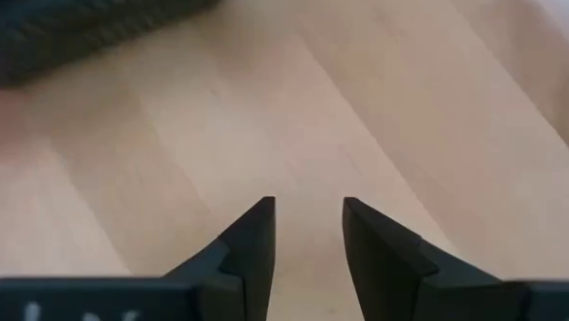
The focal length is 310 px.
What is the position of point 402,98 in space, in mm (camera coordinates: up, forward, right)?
(34, 172, 65)

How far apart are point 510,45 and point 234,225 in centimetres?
19.5

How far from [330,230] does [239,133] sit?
69 mm

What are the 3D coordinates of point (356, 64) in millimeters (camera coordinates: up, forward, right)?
(53, 172, 40)

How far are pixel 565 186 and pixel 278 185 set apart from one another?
6.32 inches

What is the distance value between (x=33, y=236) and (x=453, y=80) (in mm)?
233

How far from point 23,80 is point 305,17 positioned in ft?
0.500

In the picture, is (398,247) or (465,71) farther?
(465,71)

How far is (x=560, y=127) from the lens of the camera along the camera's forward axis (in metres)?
0.177

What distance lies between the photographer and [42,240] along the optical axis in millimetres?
150

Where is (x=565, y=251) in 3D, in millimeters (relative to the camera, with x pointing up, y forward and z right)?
(-50, 170, 153)

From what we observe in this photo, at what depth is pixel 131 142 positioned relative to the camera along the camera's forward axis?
161 millimetres

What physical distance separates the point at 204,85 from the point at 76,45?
64mm

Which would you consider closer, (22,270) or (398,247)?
(398,247)

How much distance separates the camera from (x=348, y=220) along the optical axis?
99mm

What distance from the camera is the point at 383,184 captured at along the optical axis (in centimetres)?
16.8

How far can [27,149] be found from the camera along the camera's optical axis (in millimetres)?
157

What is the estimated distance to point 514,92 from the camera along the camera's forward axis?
177mm

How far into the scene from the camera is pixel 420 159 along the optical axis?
0.560 ft

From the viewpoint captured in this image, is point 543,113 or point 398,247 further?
point 543,113

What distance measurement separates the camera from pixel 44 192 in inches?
6.07
